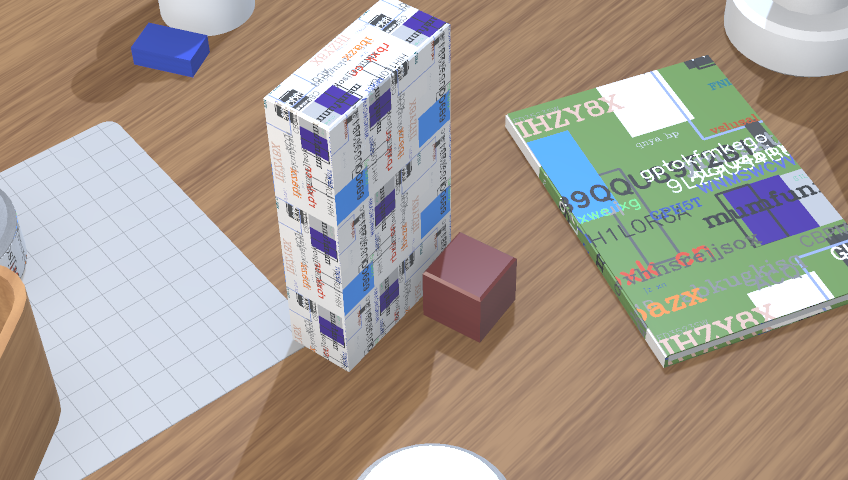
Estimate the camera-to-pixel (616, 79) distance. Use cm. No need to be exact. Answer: Roughly 94 cm.
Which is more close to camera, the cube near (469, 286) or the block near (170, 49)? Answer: The cube.
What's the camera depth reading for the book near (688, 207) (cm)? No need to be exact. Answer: Roughly 86 cm.
